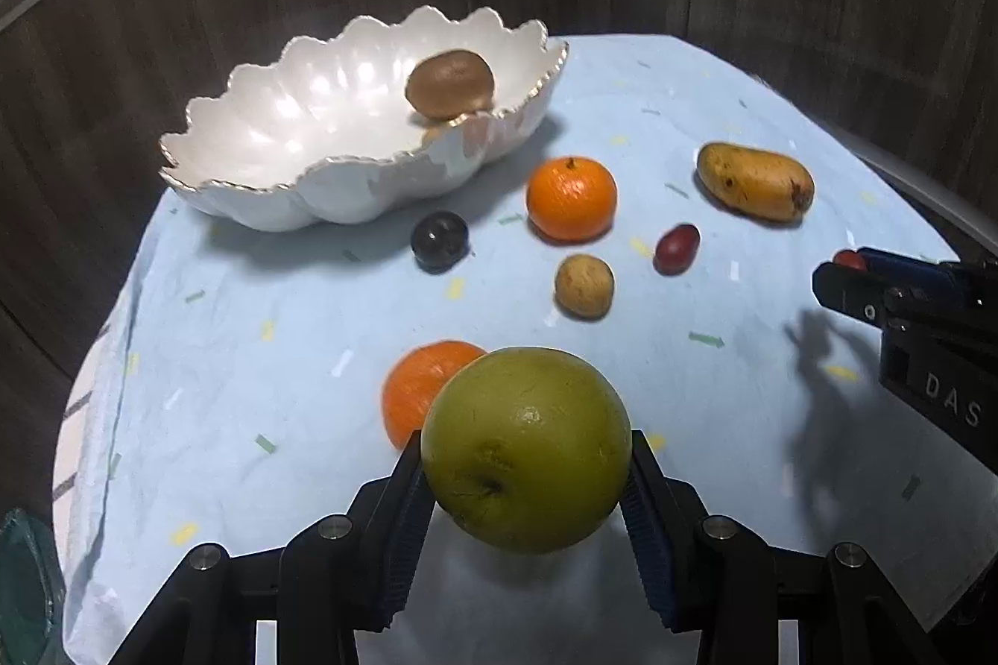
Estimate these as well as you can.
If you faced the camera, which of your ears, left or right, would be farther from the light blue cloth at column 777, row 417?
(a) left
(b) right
b
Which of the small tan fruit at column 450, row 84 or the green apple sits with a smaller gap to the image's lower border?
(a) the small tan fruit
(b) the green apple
b
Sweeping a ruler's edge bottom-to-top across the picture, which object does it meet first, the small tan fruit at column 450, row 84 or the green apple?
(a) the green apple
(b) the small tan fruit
a
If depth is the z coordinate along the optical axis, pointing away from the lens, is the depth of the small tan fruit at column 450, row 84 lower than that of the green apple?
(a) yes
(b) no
b
